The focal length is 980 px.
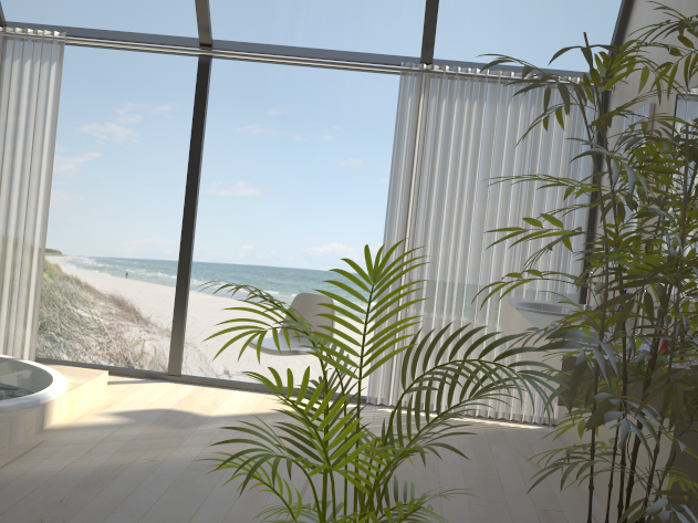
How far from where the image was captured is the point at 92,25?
50.5ft

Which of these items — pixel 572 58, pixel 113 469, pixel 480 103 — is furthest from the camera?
pixel 572 58

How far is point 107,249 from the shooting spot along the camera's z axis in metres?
15.8

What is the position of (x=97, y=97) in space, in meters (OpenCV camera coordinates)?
(-4.03, -2.63, 15.55)

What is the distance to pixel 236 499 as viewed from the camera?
3940mm

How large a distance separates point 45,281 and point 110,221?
54.4 inches

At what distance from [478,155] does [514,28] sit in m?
10.6

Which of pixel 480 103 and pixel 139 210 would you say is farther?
pixel 139 210

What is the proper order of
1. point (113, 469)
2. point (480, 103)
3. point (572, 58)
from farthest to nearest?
point (572, 58), point (480, 103), point (113, 469)

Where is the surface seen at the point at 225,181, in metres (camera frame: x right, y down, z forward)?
(-2.06, -1.33, 16.22)

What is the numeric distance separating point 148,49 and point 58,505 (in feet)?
10.5

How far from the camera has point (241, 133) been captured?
638 inches

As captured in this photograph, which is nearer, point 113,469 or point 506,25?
point 113,469

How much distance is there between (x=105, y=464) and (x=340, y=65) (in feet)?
9.22

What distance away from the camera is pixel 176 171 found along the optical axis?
16057mm

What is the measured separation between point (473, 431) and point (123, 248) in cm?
1125

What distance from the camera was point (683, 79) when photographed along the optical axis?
423 centimetres

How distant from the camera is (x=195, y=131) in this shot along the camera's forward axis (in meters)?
6.07

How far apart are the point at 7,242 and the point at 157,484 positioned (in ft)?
8.68

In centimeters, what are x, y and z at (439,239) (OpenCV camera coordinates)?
(54, -13, 587)

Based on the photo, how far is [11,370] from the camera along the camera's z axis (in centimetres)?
549

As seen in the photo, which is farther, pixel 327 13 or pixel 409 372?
pixel 327 13

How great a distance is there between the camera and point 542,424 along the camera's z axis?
6003 millimetres
